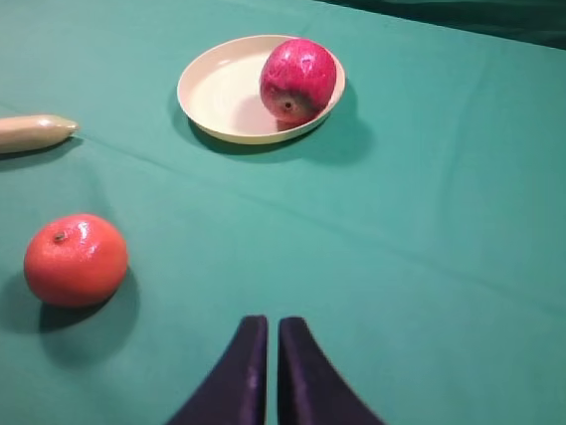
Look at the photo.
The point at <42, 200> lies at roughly 18.5 inches from the camera.
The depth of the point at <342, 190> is 18.0 inches.
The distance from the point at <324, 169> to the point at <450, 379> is 8.6 inches.
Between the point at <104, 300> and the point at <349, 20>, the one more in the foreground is the point at <104, 300>.
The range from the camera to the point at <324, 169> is 18.7 inches.
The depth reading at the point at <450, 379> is 13.5 inches.
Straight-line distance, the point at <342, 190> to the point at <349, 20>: 11.8 inches.
